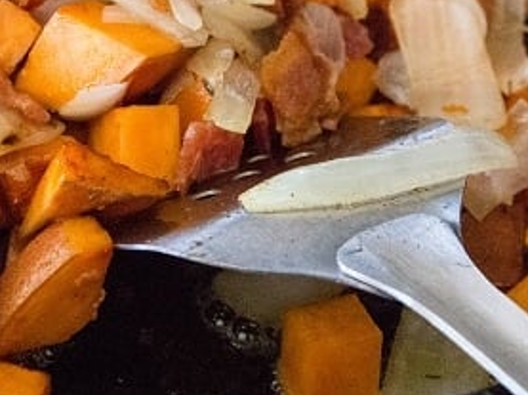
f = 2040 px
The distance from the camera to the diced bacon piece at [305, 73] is 47.5 cm.
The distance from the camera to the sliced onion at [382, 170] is 45.0 cm.
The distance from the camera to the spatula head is 44.3 cm.
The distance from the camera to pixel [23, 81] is 46.3 cm.
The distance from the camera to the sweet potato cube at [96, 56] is 45.5 cm.
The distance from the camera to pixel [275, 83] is 47.1 cm.
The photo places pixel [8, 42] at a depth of 46.2 cm.
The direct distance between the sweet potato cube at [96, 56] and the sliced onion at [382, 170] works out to 6.8 cm.
